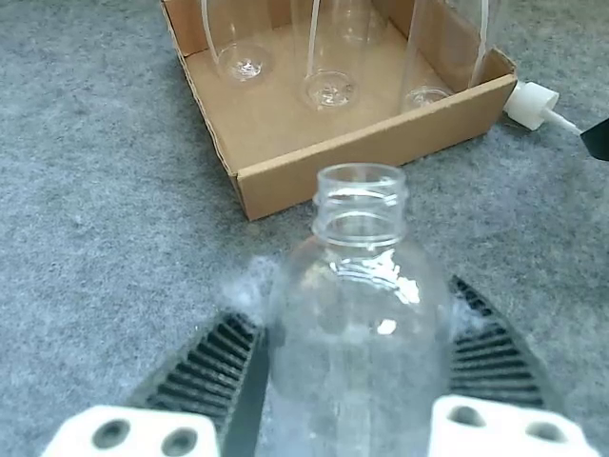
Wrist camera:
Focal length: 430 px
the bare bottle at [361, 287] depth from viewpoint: 10 cm
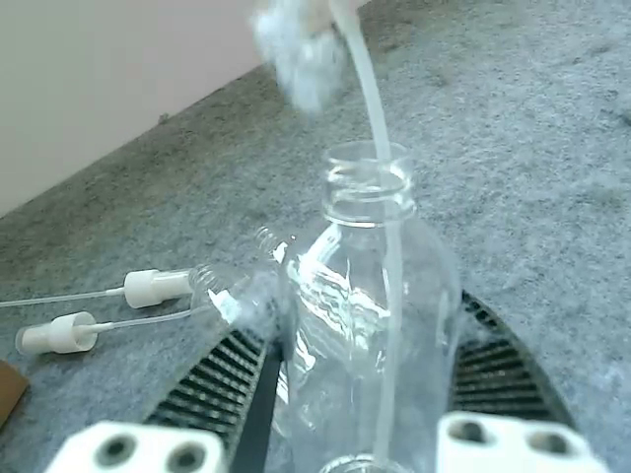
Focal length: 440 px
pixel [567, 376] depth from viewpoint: 19 cm
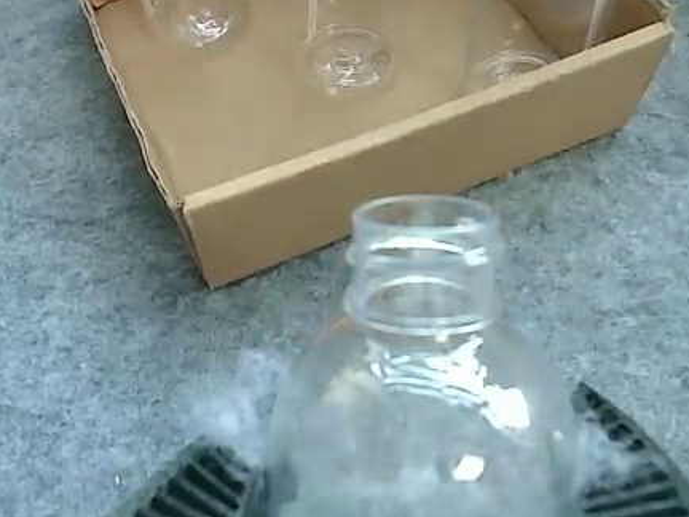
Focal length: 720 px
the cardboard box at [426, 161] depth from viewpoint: 21 cm
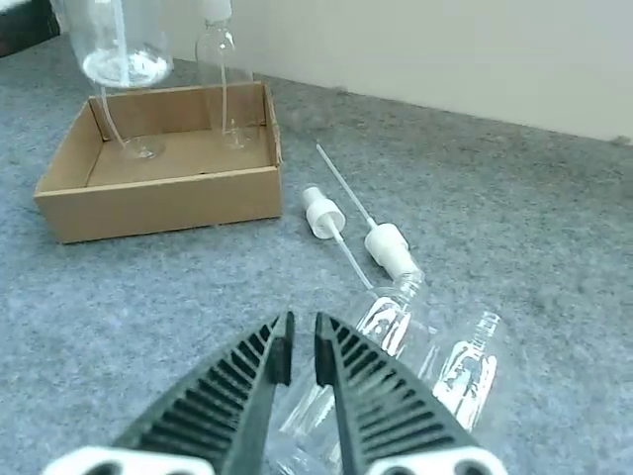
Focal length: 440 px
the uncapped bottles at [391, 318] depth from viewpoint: 21 cm
